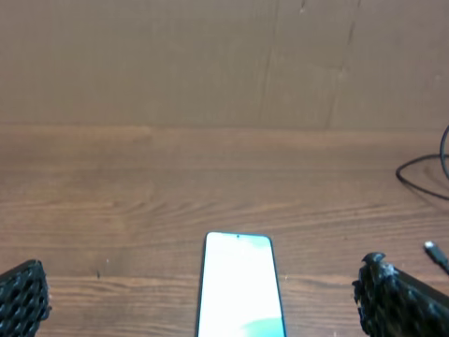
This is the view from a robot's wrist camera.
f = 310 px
Getting the TCP in line with the phone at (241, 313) takes 1.7 inches right and 6.4 inches down.
The phone lies ahead of the gripper tips, along the gripper axis, by 4.5 inches.
